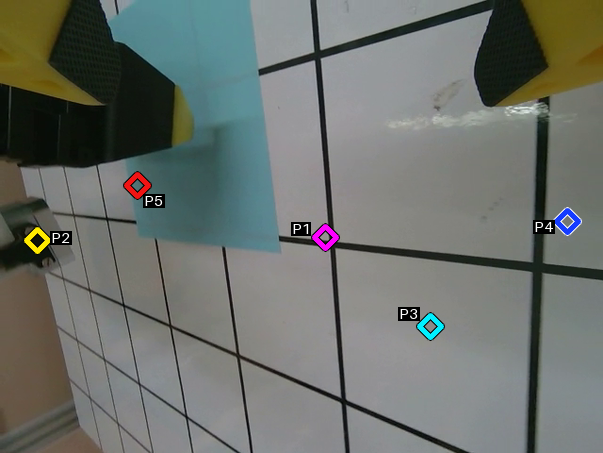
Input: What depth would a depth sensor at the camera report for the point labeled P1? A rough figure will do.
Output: 211 mm
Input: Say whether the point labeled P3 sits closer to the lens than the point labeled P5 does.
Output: Yes
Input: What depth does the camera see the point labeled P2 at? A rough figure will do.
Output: 203 mm
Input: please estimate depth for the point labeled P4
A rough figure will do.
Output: 136 mm
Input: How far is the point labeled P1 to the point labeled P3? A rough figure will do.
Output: 72 mm
